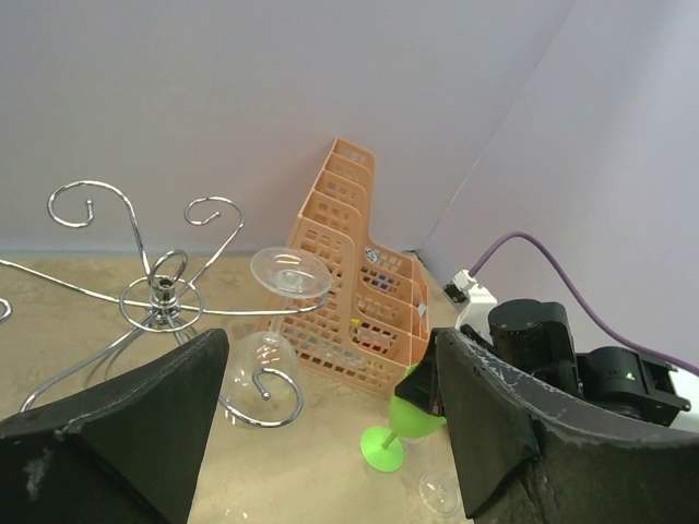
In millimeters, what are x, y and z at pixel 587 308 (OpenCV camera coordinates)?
(444, 82, 808)

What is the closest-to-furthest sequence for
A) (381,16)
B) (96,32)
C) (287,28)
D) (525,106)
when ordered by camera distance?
(96,32)
(287,28)
(381,16)
(525,106)

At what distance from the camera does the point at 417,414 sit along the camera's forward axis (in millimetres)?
542

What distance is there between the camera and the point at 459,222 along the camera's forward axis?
1.09m

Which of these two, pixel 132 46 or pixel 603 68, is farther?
pixel 603 68

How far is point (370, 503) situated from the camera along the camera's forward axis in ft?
1.93

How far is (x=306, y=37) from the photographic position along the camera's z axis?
2.147 ft

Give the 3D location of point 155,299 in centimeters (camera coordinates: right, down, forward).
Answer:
(-13.8, 2.3, 29.2)

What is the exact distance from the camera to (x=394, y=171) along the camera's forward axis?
3.098 feet

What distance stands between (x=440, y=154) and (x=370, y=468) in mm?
676

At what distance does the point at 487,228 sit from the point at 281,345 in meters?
0.74

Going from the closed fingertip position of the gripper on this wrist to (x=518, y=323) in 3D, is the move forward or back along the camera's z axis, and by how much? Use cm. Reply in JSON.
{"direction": "forward", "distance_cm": 23.6}

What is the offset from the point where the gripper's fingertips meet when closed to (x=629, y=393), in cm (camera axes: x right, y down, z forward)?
(24.0, 8.3, 20.6)

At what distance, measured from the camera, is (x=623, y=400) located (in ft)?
1.18

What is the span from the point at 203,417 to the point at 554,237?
889 millimetres

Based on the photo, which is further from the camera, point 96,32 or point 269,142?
point 269,142

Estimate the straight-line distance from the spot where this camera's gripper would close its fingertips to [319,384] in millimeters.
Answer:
586

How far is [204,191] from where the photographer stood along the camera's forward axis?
76.1 centimetres

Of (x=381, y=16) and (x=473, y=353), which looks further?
(x=381, y=16)

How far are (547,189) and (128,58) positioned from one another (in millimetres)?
790

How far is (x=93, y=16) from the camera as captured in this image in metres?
0.52

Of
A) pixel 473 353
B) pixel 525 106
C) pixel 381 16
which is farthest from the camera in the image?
pixel 525 106

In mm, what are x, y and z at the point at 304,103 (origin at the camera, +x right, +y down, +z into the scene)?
(-88, -280, 730)

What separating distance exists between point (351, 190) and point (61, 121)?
425mm

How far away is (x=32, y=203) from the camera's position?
0.64 metres

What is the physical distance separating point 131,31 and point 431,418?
0.63m

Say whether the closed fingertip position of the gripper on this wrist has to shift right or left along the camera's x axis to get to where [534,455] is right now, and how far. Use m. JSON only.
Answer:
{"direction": "right", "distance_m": 0.039}
